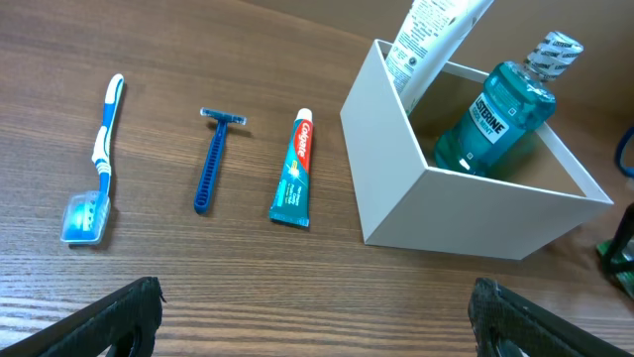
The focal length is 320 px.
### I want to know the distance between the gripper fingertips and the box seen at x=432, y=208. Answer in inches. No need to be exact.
7 in.

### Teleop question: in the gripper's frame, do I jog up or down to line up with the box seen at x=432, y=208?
Down.

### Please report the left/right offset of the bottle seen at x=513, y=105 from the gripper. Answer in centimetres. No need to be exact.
Right by 19 cm.

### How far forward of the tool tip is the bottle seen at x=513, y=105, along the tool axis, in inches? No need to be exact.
9 in.

